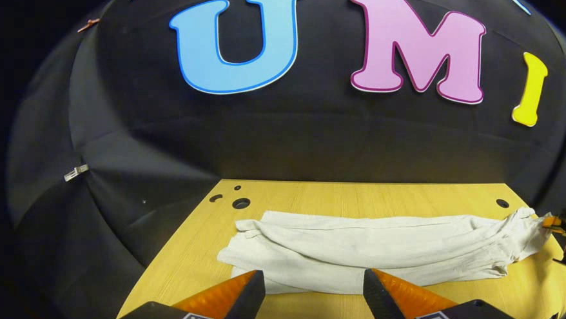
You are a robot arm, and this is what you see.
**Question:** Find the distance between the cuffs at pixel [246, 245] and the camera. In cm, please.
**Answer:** Estimated at 42.0 cm.

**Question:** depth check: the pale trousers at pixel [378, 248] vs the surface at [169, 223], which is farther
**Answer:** The surface at [169, 223] is further away.

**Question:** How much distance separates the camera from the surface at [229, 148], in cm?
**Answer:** 58.0 cm.

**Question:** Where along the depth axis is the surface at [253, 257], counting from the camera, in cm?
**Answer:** The depth is 38.5 cm.

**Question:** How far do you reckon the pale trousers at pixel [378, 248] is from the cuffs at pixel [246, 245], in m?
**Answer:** About 0.287 m.

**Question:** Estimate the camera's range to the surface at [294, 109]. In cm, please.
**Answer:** 47.2 cm, roughly.

